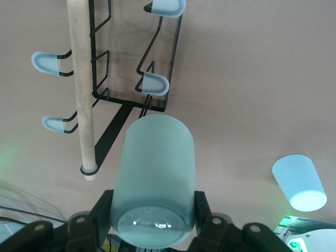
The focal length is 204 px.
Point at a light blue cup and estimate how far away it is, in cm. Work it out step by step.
Location: (299, 181)
Edge pixels: (282, 192), (317, 174)
Span in the image = √((317 - 282)² + (192 - 174)²) = 39 px
Physical span ≈ 6.8 cm
Distance = focal length · physical span / span in the image = 204 · 6.8 / 39 = 35.6 cm
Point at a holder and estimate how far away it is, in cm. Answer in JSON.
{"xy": [128, 107], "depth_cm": 35.4}
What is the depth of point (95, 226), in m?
0.117
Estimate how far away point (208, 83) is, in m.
0.335
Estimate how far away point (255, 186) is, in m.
0.457
